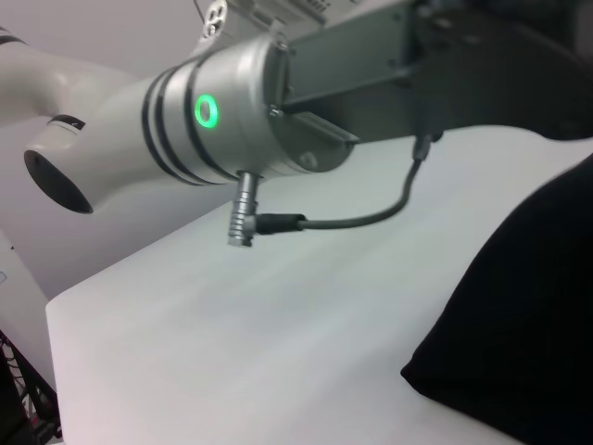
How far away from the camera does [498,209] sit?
0.47m

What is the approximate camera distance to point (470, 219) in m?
0.48

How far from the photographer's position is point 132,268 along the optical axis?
0.76 m

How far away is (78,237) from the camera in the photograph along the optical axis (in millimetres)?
873

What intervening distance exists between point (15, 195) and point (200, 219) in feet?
0.88

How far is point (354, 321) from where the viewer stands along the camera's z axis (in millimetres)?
403

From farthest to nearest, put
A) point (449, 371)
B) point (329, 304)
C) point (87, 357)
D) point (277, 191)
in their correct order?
1. point (277, 191)
2. point (87, 357)
3. point (329, 304)
4. point (449, 371)

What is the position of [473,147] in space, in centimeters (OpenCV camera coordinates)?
(19.4, -8.7, 64.1)

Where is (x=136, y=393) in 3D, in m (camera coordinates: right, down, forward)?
(-0.128, 0.131, 0.439)

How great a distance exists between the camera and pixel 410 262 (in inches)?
17.74

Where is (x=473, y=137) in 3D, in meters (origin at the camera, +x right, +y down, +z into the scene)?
(0.205, -0.103, 0.673)

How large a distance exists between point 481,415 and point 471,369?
0.03 metres

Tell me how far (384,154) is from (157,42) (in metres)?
0.39

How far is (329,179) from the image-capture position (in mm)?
762

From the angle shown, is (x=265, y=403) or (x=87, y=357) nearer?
(x=265, y=403)

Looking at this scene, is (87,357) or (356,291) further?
(87,357)

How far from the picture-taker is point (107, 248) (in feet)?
2.93

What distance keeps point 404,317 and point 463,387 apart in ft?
0.29

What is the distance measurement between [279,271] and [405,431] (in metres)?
0.27

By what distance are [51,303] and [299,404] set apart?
1.747ft

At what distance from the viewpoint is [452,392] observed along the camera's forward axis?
0.982 ft

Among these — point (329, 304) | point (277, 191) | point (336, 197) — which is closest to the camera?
point (329, 304)

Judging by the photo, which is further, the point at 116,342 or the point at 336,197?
the point at 336,197
